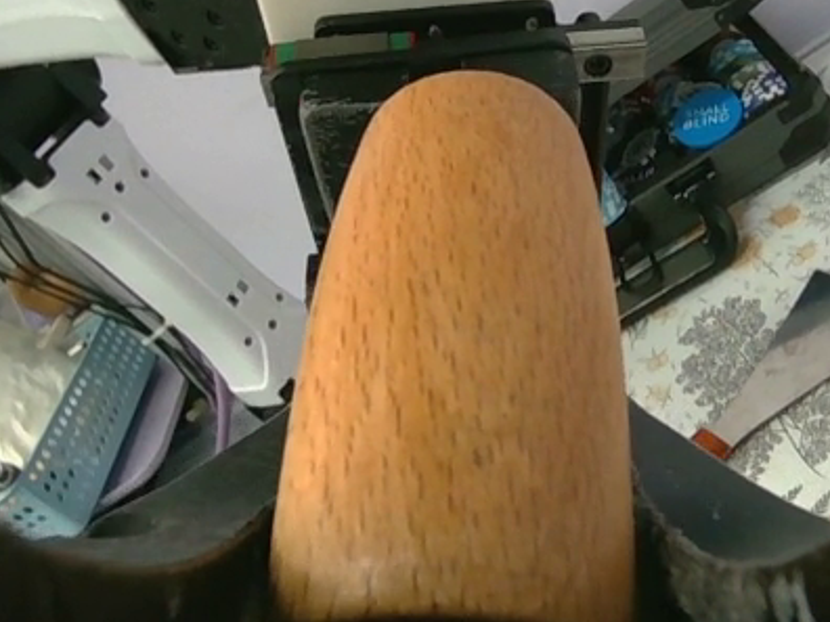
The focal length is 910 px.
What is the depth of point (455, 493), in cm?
7.1
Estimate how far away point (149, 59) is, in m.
0.325
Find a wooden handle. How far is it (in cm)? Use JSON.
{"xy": [451, 547], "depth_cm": 6.9}
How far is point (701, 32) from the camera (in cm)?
59.7
